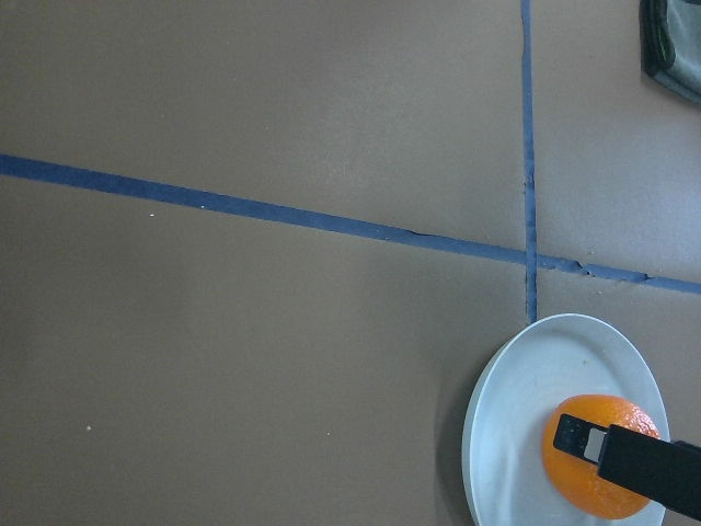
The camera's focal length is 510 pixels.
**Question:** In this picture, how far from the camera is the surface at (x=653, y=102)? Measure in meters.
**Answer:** Around 0.468 m

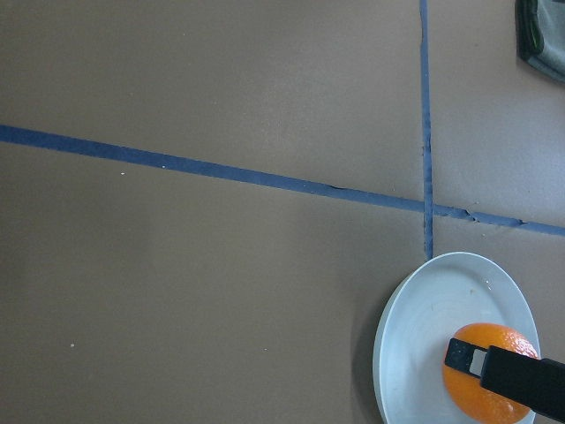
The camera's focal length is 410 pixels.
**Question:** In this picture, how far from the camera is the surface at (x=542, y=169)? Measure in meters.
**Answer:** Around 0.457 m

